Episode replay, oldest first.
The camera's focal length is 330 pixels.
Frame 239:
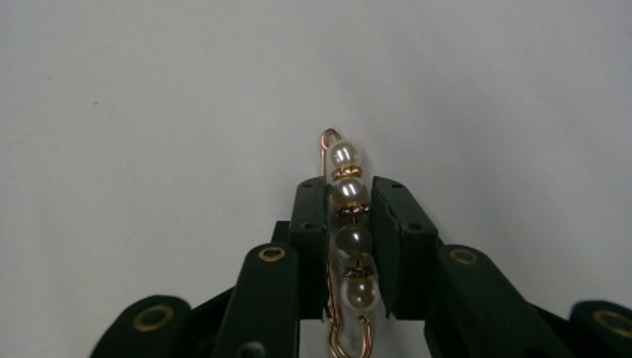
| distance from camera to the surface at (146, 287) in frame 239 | 112 millimetres |
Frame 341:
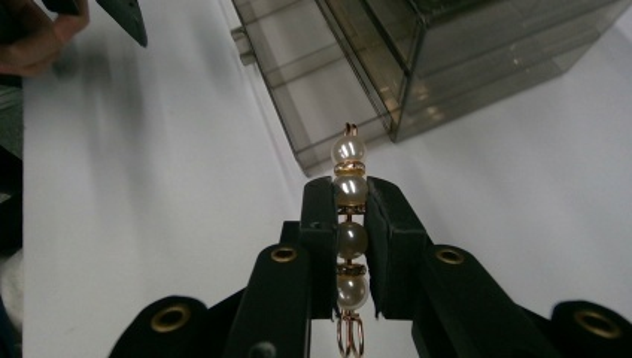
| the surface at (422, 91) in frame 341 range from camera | 175 millimetres |
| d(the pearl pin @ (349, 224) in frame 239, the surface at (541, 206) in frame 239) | 73 millimetres |
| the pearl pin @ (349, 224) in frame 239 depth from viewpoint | 90 millimetres |
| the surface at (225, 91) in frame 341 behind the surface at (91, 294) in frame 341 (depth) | 46 millimetres |
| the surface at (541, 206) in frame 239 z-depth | 112 millimetres |
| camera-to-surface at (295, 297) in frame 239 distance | 55 millimetres |
